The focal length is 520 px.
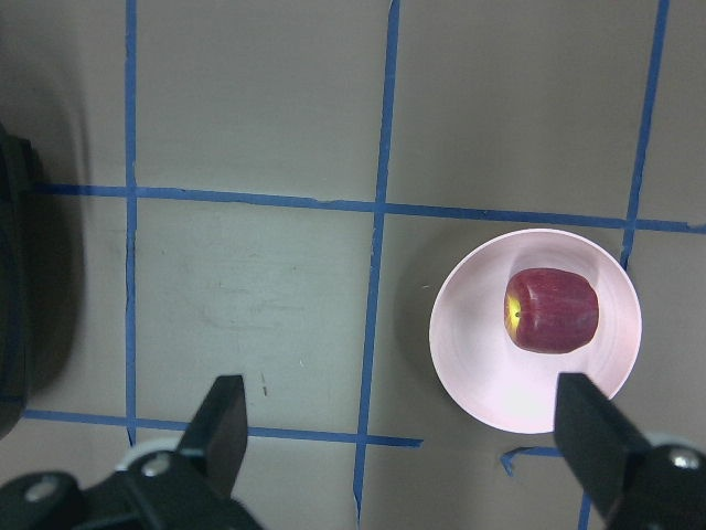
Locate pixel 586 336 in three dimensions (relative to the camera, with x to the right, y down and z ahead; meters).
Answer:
(0.188, 0.061, 0.431)

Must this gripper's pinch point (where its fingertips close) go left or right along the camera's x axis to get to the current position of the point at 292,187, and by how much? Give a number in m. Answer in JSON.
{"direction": "left", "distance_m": 0.077}

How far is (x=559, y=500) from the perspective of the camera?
53.5 cm

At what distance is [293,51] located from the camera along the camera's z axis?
46.8 centimetres

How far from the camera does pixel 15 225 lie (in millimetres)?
437

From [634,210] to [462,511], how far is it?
349 millimetres

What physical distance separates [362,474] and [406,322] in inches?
6.60

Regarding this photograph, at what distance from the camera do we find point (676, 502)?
8.6cm

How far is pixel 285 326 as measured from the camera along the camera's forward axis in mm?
509

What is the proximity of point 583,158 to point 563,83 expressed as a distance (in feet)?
0.232

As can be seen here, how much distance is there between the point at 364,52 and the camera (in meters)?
0.467

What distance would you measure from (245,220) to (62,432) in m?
0.296

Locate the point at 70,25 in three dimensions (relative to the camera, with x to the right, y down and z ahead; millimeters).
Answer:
(-266, -215, 467)

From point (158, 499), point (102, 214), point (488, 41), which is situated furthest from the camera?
point (102, 214)

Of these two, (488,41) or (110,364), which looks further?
(110,364)

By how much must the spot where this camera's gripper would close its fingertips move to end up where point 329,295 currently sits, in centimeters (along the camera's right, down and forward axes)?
(-4.3, -0.7, 34.4)

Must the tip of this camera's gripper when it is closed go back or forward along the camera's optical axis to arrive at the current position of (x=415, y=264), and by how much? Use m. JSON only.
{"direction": "forward", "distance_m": 0.338}

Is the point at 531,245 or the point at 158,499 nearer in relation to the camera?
the point at 158,499

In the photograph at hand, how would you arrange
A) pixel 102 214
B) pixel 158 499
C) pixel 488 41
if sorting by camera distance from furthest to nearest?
pixel 102 214, pixel 488 41, pixel 158 499

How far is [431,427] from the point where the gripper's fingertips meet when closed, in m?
0.392

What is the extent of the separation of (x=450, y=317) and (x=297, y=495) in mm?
248

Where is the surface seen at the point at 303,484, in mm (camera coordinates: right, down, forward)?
(-61, 230, 537)

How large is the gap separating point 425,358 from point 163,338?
0.855 feet

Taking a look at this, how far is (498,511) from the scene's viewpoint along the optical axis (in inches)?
21.21

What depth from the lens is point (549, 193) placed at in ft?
1.590

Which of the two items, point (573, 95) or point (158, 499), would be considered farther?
point (573, 95)

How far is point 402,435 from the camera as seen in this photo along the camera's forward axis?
1.727 ft
